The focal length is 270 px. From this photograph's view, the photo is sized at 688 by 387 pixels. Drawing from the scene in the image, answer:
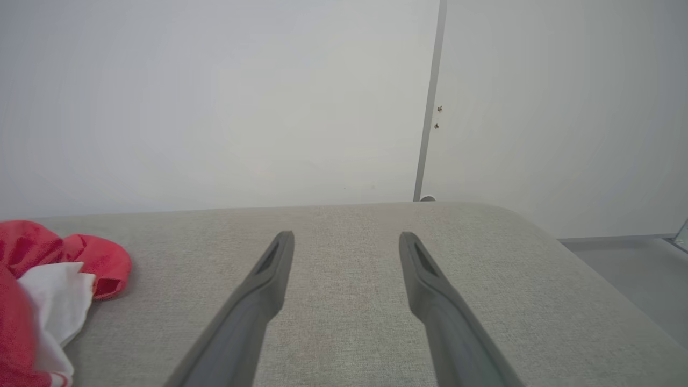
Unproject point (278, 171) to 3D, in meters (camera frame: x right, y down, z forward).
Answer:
(-0.141, -0.047, 0.578)

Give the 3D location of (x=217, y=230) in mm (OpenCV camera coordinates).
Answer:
(-166, 49, 350)

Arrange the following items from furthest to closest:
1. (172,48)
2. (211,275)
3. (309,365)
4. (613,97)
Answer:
1. (613,97)
2. (172,48)
3. (211,275)
4. (309,365)

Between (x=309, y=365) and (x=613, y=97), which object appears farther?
(x=613, y=97)

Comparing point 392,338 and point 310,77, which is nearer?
point 392,338

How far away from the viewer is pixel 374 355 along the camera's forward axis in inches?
7.99

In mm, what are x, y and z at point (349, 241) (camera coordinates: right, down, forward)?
(8, 59, 329)

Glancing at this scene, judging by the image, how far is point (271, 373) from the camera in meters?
0.190

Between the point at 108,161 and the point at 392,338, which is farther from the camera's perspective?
the point at 108,161

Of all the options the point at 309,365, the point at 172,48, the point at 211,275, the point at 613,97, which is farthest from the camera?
the point at 613,97

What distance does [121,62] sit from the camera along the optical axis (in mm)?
450

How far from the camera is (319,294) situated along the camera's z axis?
252 mm

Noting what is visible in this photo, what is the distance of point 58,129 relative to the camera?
48.4 cm

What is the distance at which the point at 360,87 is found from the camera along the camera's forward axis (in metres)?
0.522

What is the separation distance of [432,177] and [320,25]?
0.428 metres

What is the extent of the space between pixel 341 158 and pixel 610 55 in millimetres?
662

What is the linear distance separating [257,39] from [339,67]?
0.152 m

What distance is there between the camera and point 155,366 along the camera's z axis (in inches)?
7.50

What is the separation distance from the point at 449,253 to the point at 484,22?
1.592 feet

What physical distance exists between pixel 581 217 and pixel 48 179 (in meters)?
1.352

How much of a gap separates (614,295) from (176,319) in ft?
1.368

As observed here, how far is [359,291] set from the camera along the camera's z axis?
25.7 cm

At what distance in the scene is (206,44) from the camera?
1.503 feet
